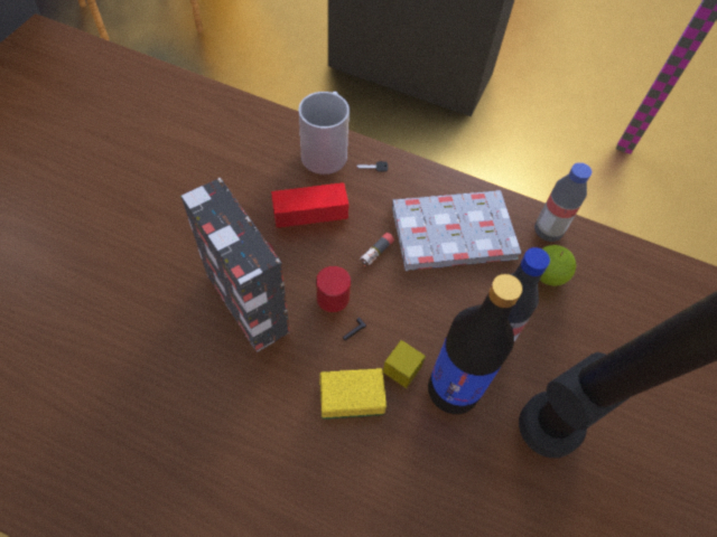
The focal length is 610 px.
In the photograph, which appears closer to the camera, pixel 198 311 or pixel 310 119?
pixel 198 311

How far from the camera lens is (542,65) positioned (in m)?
2.569

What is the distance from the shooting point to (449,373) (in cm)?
75.8

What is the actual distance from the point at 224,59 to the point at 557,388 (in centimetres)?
219.0

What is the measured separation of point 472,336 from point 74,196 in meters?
0.721

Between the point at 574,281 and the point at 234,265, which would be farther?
the point at 574,281

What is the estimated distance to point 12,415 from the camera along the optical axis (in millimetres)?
828

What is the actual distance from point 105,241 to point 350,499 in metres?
0.558

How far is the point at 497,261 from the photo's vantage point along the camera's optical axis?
993 millimetres

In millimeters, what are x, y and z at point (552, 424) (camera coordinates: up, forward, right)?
(-202, 784, 251)

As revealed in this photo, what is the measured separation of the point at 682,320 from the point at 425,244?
0.499 metres

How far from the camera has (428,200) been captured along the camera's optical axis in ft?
3.369

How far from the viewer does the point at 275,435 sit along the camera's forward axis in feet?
2.723

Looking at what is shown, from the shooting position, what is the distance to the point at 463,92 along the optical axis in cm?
230.9

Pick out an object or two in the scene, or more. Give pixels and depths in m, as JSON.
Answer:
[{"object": "mug", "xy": [324, 141], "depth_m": 1.000}, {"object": "cylinder", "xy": [333, 289], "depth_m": 0.889}, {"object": "battery", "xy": [376, 248], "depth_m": 0.973}, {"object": "bottle", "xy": [475, 349], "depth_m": 0.688}]

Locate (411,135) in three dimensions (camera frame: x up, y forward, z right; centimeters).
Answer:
(50.9, 232.6, 20.4)

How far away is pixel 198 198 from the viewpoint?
780 mm
